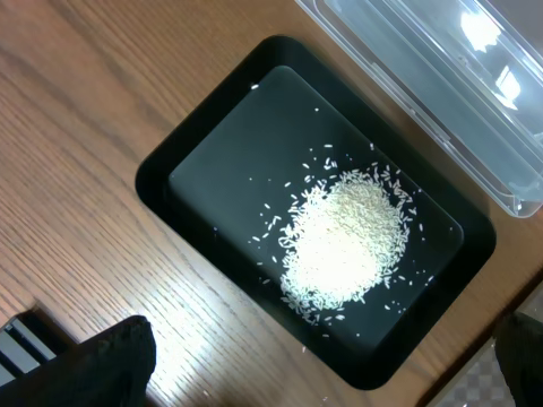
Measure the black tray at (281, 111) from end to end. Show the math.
Physical size ≈ 28.7 cm
Opposite edges: (201, 104), (439, 316)
Size in the image = √((439 - 201)² + (316 - 104)²) = 319 px
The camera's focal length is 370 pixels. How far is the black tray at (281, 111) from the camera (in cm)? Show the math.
Distance = focal length · physical size / size in the image = 370 · 28.7 / 319 = 33.3 cm
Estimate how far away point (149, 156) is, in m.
0.312
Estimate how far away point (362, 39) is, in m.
0.353
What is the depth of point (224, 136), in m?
0.342
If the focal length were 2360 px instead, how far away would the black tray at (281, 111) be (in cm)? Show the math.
Distance = focal length · physical size / size in the image = 2360 · 28.7 / 319 = 212.3 cm
